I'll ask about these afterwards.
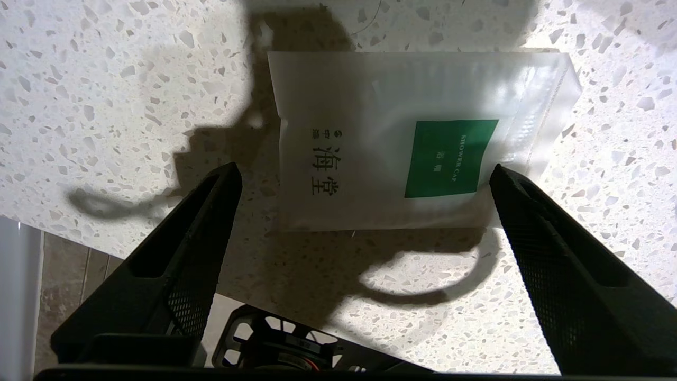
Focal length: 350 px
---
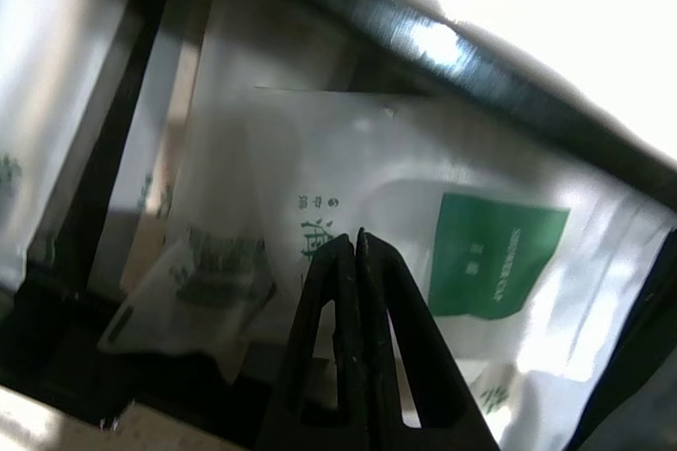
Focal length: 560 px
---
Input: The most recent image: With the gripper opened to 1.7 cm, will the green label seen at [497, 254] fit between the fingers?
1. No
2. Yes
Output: 1.
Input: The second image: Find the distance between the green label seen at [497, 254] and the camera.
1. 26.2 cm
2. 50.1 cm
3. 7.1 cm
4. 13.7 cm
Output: 4.
